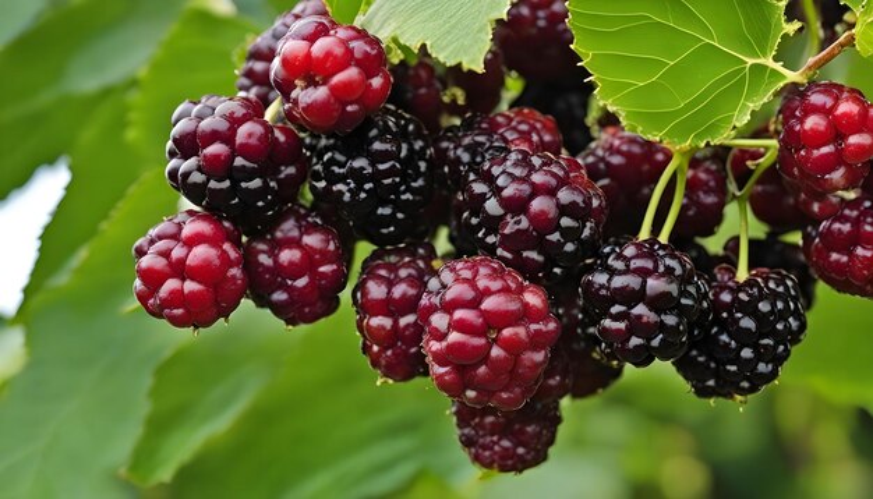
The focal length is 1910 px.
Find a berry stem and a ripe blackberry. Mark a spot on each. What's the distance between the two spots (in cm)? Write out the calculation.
Berry stem: at (660, 193), depth ≈ 30.3 cm
Ripe blackberry: at (486, 333), depth ≈ 28.4 cm
Difference across the image ≈ 3.5 cm
Depth difference = 30.3 − 28.4 = 1.9 cm
Distance = √(difference across the image² + depth difference²) = √(3.5² + 1.9²) = 4.0 cm
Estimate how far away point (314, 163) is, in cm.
30.6
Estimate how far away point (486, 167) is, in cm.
29.7
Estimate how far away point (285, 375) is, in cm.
42.5
